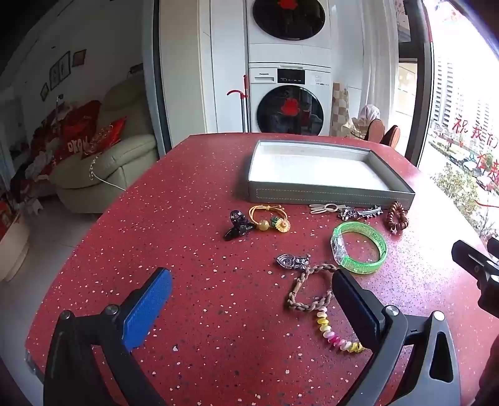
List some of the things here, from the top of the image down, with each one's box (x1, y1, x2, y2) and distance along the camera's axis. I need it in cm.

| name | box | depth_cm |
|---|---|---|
| white washing machine | [250, 64, 332, 135] | 118.1 |
| beige leather sofa | [50, 74, 158, 213] | 85.7 |
| red pillow | [82, 116, 126, 157] | 106.4 |
| gray rectangular tray | [248, 141, 415, 210] | 36.6 |
| brown coiled hair tie | [386, 202, 409, 234] | 25.1 |
| silver hair clip | [338, 206, 383, 221] | 25.5 |
| black hair claw clip | [224, 210, 256, 241] | 22.8 |
| green plastic bracelet | [331, 222, 388, 274] | 19.0 |
| silver hair clip | [276, 254, 311, 270] | 19.6 |
| brown braided bracelet | [287, 264, 338, 312] | 14.9 |

